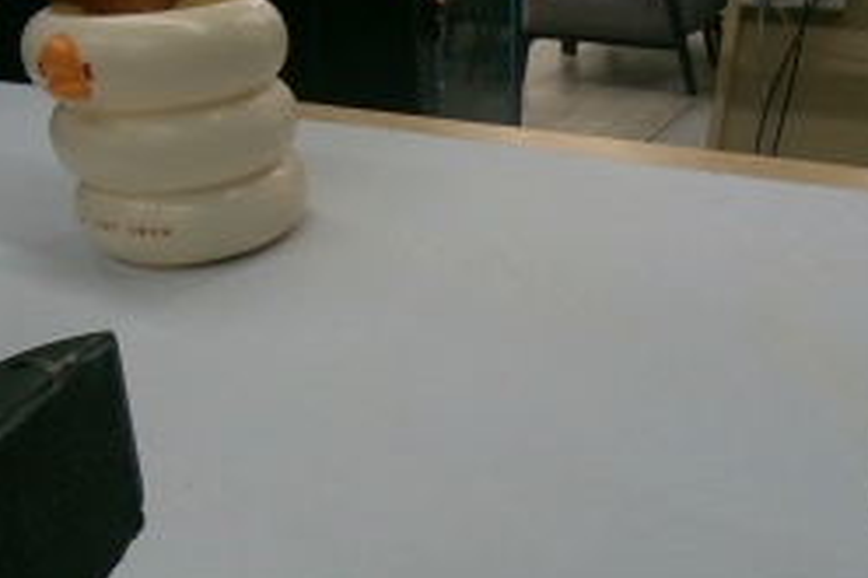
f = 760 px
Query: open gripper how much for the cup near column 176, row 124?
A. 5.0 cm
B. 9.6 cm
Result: B
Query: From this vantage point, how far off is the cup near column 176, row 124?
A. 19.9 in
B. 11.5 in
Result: B
